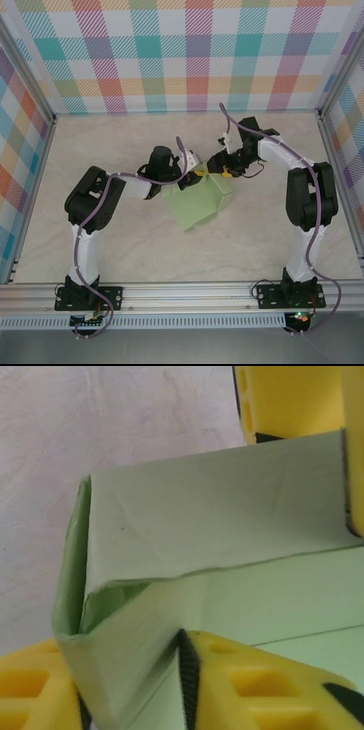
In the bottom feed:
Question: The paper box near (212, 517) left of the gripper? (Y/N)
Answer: N

